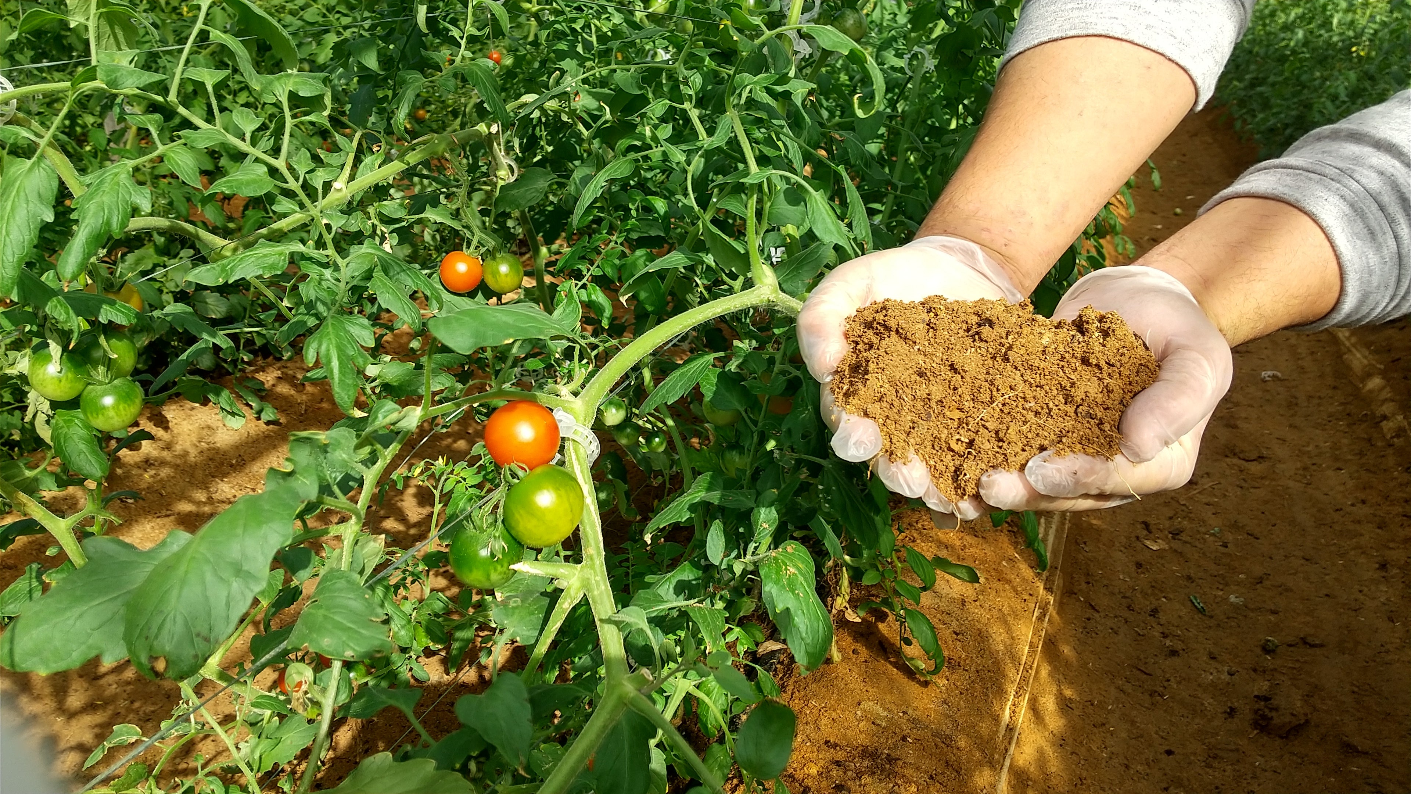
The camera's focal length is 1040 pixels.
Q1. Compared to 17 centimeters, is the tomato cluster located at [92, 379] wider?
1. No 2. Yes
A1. 1. No

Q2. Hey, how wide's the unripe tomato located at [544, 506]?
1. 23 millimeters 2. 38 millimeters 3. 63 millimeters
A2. 2. 38 millimeters

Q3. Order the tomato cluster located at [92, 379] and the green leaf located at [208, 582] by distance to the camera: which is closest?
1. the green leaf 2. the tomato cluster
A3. 1. the green leaf

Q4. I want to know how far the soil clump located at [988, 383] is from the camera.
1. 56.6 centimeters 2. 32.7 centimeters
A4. 1. 56.6 centimeters

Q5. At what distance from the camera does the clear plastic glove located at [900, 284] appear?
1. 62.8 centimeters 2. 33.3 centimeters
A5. 1. 62.8 centimeters

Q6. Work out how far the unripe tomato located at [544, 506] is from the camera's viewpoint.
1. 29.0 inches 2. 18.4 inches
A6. 2. 18.4 inches

